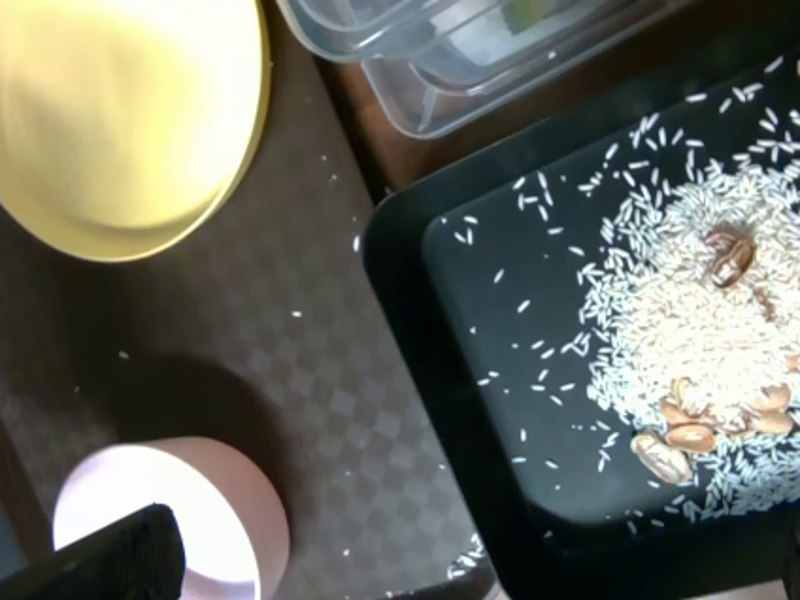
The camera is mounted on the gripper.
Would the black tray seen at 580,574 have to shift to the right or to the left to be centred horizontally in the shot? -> left
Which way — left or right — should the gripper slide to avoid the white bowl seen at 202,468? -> right
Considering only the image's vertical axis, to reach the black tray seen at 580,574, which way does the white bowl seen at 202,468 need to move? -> down
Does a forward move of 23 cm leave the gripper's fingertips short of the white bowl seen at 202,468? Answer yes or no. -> No
